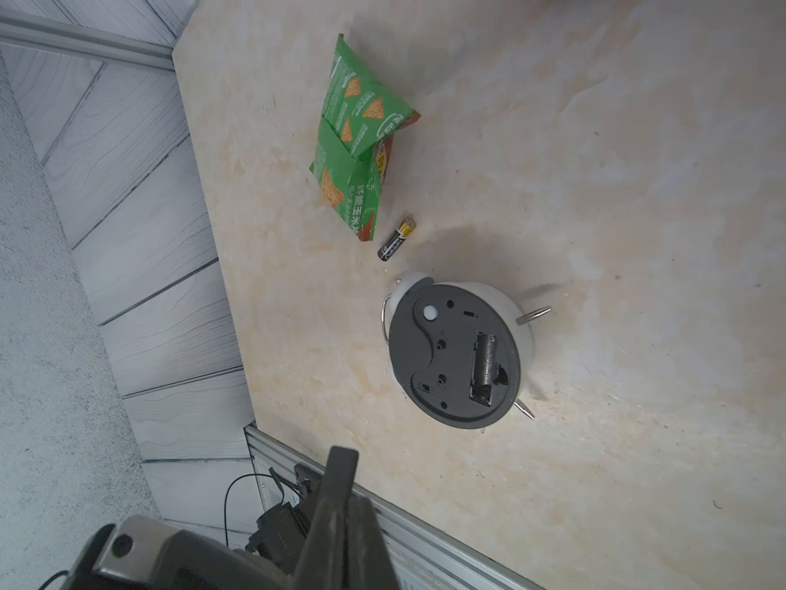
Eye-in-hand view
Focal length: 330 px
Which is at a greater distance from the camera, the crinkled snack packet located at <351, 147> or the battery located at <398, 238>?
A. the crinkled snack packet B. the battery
B
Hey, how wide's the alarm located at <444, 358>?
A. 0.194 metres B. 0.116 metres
B
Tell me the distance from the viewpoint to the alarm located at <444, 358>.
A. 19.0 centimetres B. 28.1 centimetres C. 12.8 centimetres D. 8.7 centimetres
B
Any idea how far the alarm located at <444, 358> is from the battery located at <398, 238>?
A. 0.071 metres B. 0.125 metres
B
